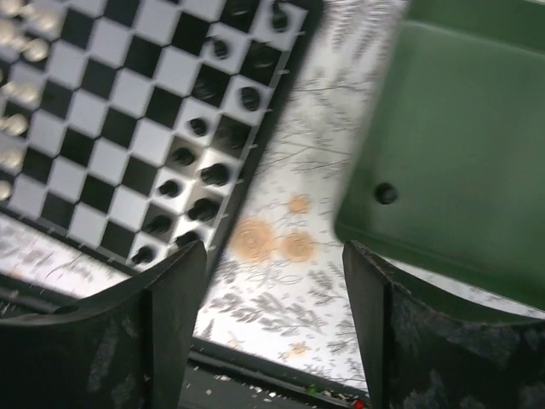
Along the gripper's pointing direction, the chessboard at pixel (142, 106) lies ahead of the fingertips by 17 cm.
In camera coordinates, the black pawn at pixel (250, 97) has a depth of 27 cm.
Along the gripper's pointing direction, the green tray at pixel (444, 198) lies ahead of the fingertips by 10 cm.
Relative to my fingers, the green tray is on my right.
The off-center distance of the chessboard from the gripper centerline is 11 cm left.
